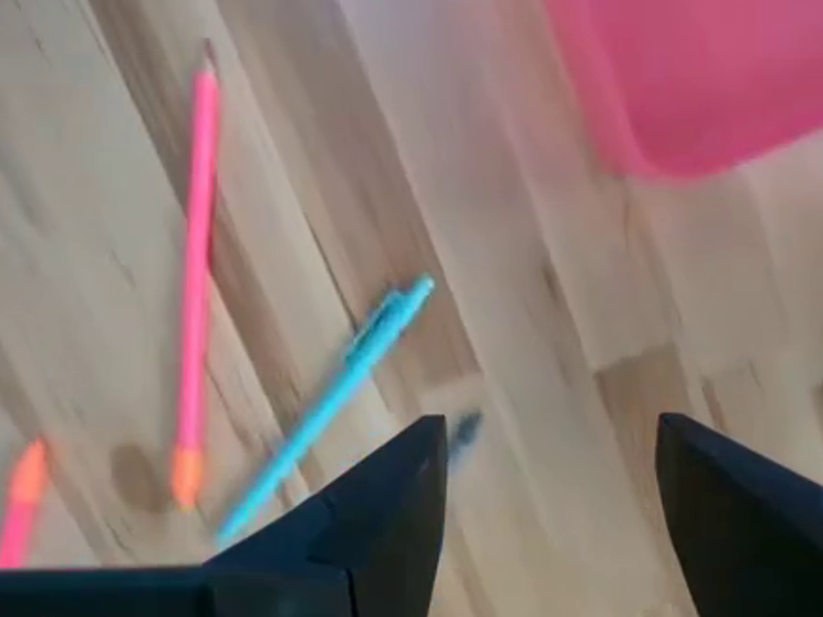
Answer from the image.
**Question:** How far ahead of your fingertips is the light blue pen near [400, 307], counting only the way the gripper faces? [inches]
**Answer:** 5.7 inches

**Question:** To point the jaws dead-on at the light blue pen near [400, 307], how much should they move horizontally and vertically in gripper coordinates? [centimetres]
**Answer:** left: 5.3 centimetres, down: 2.3 centimetres

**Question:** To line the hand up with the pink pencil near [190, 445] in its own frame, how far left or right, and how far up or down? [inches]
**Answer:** left: 5.5 inches, down: 3.0 inches

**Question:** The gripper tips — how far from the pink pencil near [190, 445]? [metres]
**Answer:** 0.202 metres

